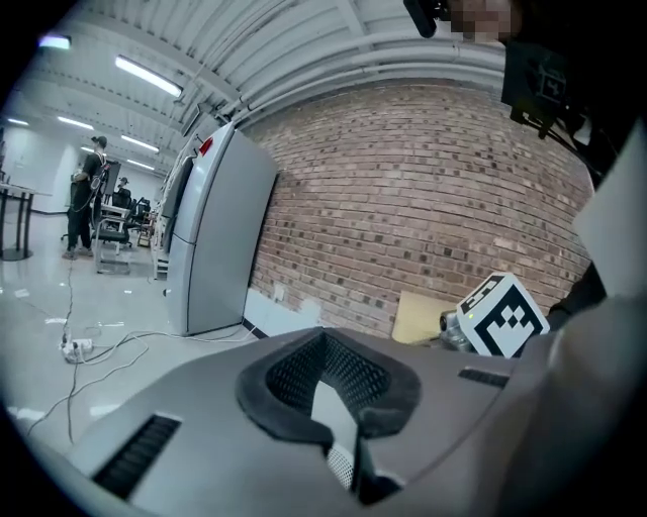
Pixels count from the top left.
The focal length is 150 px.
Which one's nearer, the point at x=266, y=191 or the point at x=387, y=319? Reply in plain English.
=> I'd say the point at x=387, y=319.
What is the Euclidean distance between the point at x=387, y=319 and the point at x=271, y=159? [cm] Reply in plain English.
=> I'd say 146.6 centimetres.
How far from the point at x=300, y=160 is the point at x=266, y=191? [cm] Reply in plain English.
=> Around 40.7 centimetres, point to point.
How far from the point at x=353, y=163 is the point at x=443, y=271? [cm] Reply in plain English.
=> Just about 88.9 centimetres.
